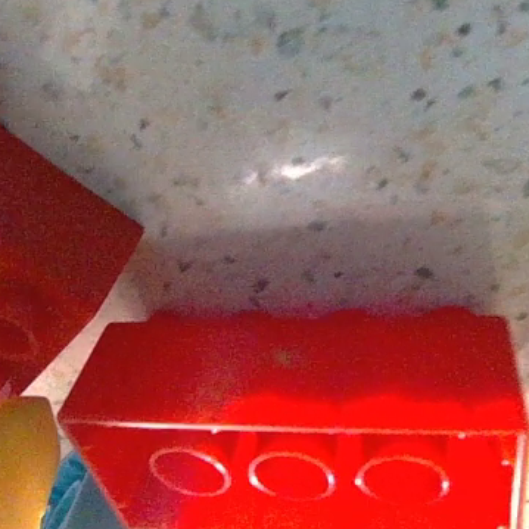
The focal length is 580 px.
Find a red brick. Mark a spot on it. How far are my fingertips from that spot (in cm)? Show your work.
Where the fingertips would meet: pixel (292, 425), depth ≈ 9.3 cm
Red brick: pixel (295, 432), depth ≈ 8.2 cm
Ahead = object depth - fingertip depth = 8.2 - 9.3 = -1.1 cm
Right of the fingertips ≈ 0.0 cm
Down from the fingertips ≈ -0.3 cm
Straight-line distance = √(ahead² + right² + down²) = √((-1.1)² + 0.0² + (-0.3)²) = 1.1 cm
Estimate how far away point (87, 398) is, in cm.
8.6
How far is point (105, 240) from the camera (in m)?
0.09
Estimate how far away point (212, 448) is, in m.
0.09
